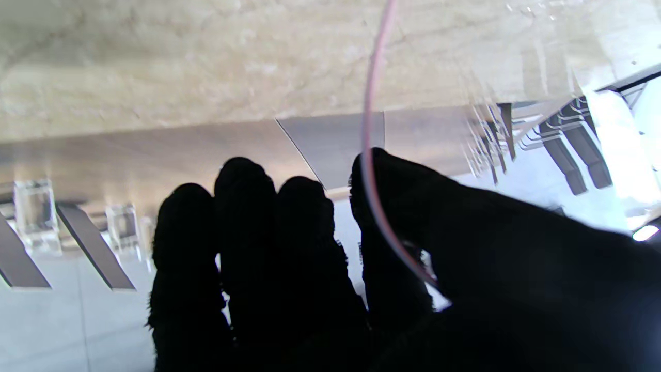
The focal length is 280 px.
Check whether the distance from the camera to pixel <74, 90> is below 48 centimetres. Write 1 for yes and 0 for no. 1
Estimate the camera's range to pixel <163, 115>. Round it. 31 centimetres
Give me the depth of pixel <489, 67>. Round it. 40 centimetres
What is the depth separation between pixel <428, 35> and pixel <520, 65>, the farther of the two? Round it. 14 centimetres
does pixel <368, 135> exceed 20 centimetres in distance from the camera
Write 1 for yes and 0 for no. 1
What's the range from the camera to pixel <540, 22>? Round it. 31 centimetres
